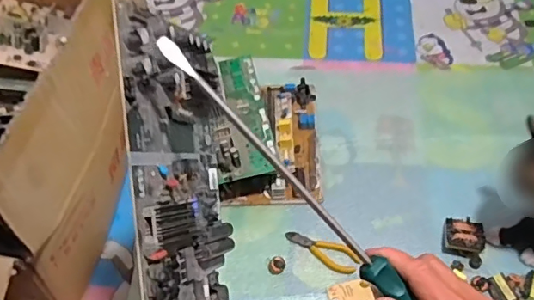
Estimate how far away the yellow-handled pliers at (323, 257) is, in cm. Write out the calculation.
Opposite edges: (286, 232), (357, 268)
Actual size across the line of sight ≈ 10.9 cm
Apparent size = √((357 - 286)² + (268 - 232)²) = 80 px
Focal length ≈ 520 px
Depth = focal length × actual size / apparent size = 520 × 10.9 / 80 = 70.8 cm
